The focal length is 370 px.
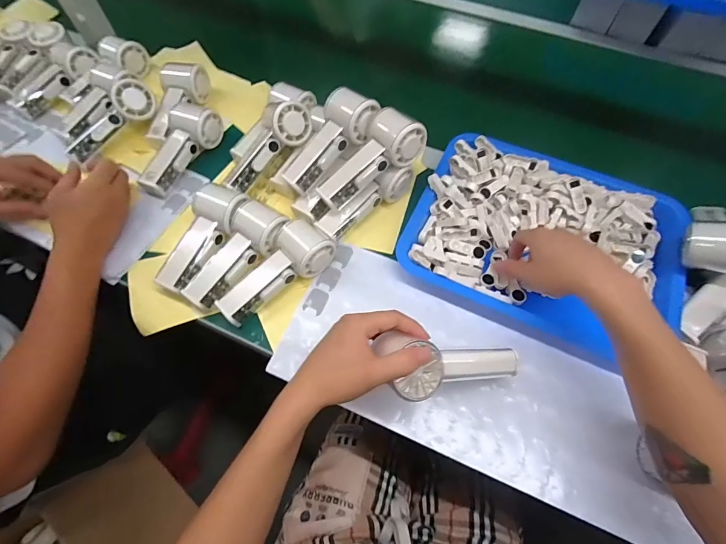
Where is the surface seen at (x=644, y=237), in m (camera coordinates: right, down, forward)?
(0.376, -0.046, 0.495)

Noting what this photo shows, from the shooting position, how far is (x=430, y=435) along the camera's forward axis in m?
0.399

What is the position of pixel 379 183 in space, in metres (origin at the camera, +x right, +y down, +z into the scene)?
(0.022, -0.121, 0.501)

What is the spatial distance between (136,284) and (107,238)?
0.070 metres

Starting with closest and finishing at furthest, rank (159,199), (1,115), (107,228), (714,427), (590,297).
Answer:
(714,427), (590,297), (107,228), (159,199), (1,115)

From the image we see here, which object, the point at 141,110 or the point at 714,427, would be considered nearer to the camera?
the point at 714,427

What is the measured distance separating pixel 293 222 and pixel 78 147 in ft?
1.167

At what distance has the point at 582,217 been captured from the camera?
50.4 cm

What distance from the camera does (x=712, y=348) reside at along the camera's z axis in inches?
16.69

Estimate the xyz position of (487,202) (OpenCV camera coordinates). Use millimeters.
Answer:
(171, -96, 508)

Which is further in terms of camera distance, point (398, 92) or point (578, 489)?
point (398, 92)

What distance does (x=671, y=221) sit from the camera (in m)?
0.491

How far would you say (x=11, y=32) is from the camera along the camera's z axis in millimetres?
646

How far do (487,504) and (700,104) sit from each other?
0.899 meters

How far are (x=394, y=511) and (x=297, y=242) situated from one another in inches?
15.25

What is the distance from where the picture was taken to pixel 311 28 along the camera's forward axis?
936mm

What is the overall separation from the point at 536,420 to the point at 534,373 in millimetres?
51

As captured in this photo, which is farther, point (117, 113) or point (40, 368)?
point (117, 113)

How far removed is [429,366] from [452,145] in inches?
13.52

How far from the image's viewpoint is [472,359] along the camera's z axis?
406mm

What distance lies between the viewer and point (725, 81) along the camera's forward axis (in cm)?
71.9

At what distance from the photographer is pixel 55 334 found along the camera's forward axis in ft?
1.327

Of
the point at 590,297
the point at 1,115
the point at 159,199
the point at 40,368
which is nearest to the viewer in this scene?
the point at 590,297
